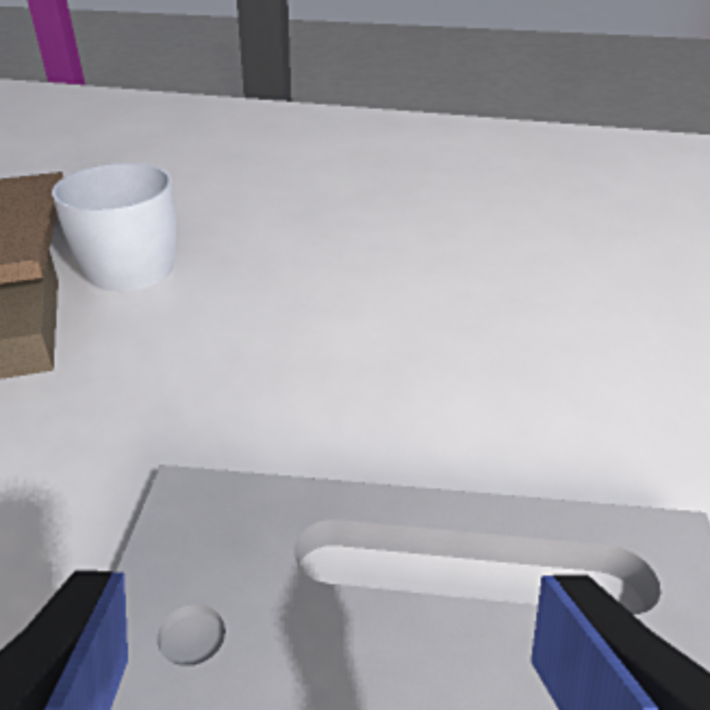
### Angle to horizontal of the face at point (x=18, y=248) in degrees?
9 deg

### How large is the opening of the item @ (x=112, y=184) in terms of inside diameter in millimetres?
64mm

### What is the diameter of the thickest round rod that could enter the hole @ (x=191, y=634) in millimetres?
22mm

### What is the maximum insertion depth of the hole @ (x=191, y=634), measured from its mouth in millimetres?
6mm

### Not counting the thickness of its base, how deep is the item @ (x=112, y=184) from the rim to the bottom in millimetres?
50mm

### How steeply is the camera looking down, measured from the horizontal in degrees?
36 deg

